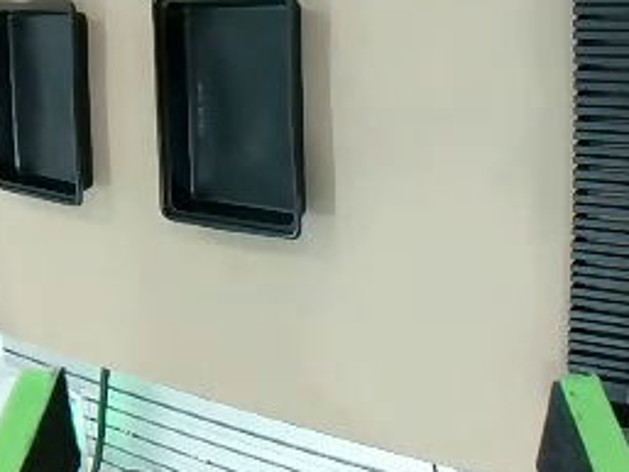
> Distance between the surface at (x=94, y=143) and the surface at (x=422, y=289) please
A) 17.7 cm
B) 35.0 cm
B)
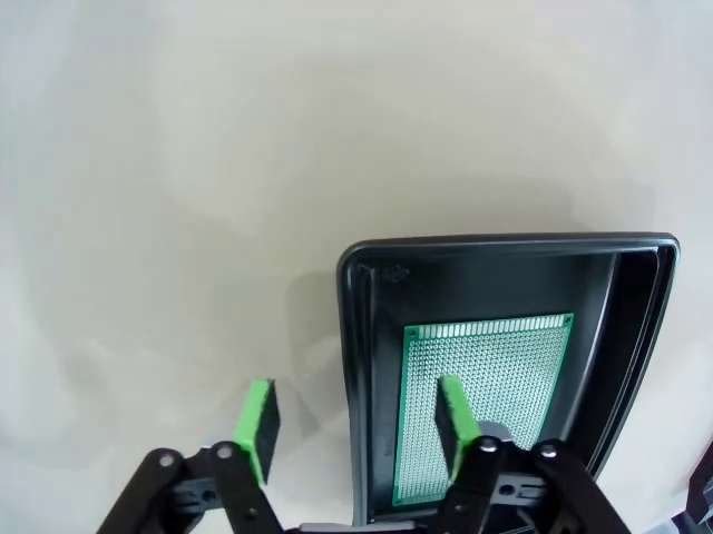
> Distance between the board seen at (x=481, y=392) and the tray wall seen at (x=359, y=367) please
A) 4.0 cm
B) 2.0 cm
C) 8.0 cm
C)
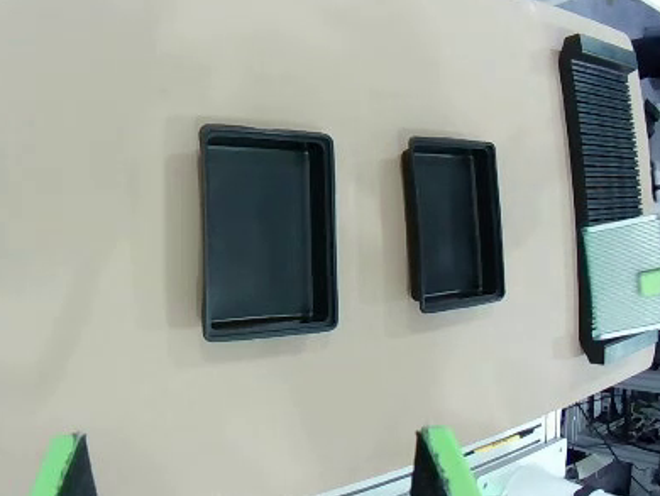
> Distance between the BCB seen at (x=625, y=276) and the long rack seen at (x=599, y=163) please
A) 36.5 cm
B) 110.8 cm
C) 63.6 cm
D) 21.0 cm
A)
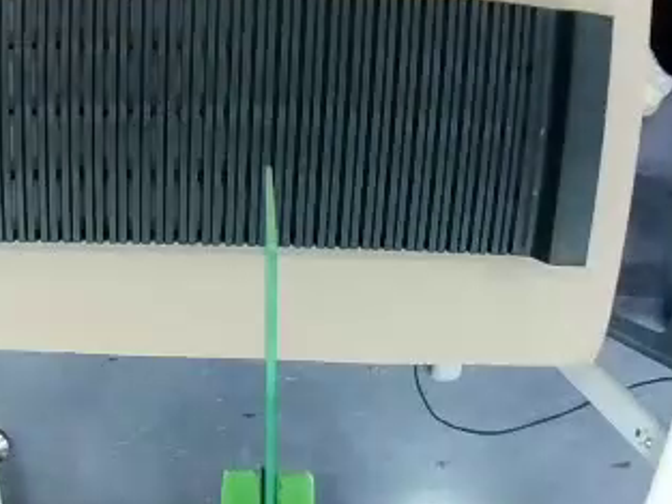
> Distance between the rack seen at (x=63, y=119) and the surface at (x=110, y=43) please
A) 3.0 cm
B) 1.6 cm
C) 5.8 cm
C)
